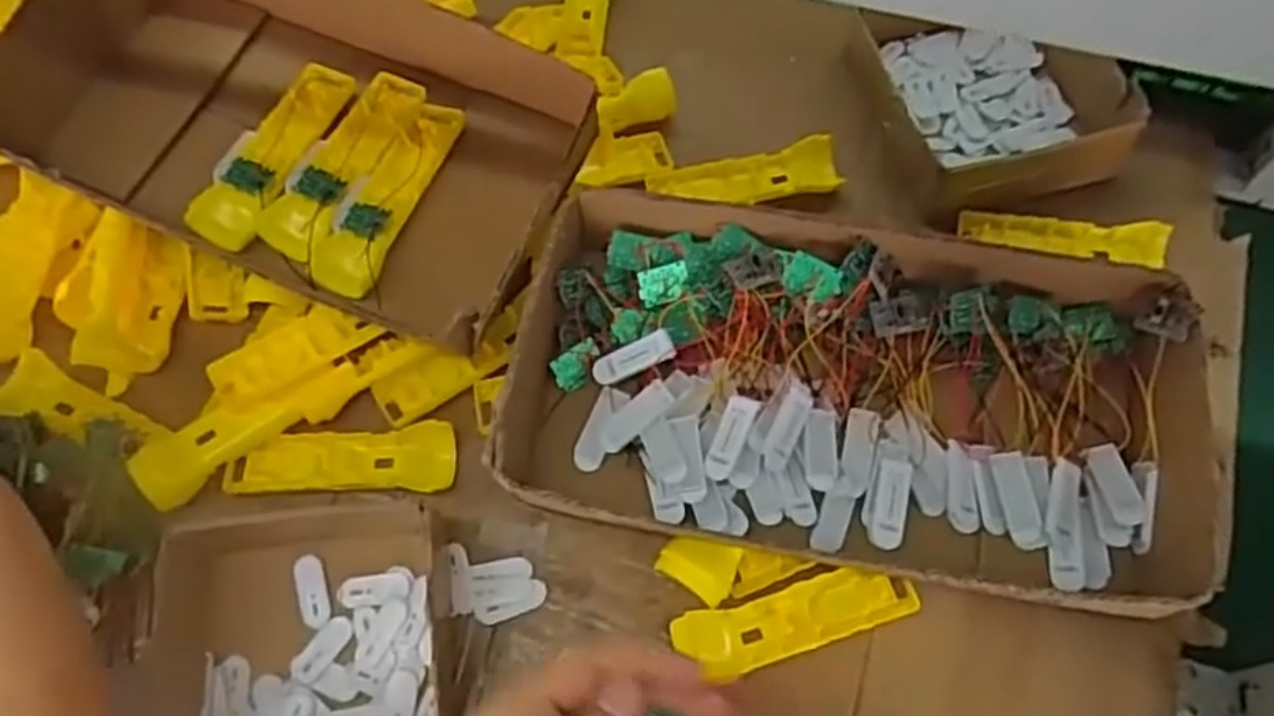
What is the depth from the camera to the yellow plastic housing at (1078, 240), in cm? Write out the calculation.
Opposite edges: (958, 217), (1167, 246)
Actual size parallel to the image plane ≈ 17.0 cm
Apparent size = sqrt((1167 - 958)^2 + (246 - 217)^2) = 211 px
Focal length ≈ 910 px
Depth = focal length * actual size / apparent size = 910 * 17.0 / 211 = 73.3 cm
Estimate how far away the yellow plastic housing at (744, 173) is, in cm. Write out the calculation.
Opposite edges: (648, 191), (833, 146)
Actual size parallel to the image plane ≈ 16.0 cm
Apparent size = sqrt((833 - 648)^2 + (191 - 146)^2) = 190 px
Depth = focal length * actual size / apparent size = 910 * 16.0 / 190 = 76.6 cm
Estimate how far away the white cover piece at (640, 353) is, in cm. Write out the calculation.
Opposite edges: (593, 378), (672, 339)
Actual size parallel to the image plane ≈ 6.1 cm
Apparent size = sqrt((672 - 593)^2 + (378 - 339)^2) = 88 px
Depth = focal length * actual size / apparent size = 910 * 6.1 / 88 = 63.1 cm
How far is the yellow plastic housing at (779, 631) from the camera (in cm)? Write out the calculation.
Opposite edges: (680, 653), (914, 587)
Actual size parallel to the image plane ≈ 16.3 cm
Apparent size = sqrt((914 - 680)^2 + (653 - 587)^2) = 243 px
Depth = focal length * actual size / apparent size = 910 * 16.3 / 243 = 61.0 cm
